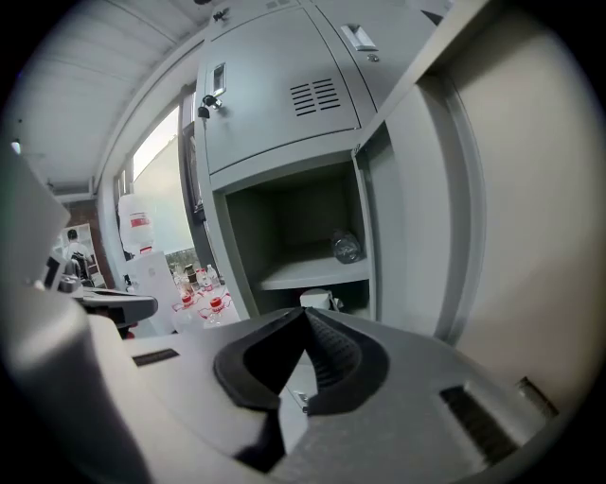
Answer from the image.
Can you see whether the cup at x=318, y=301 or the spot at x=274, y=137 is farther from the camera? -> the cup at x=318, y=301
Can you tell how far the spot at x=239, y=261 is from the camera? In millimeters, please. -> It's roughly 267 millimeters from the lens.
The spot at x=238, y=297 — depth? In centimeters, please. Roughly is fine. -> 26 centimeters from the camera.
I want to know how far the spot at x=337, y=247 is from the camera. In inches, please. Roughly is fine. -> 12 inches.
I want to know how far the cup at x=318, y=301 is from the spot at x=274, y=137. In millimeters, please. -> About 322 millimeters.
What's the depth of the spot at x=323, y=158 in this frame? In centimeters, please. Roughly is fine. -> Roughly 19 centimeters.
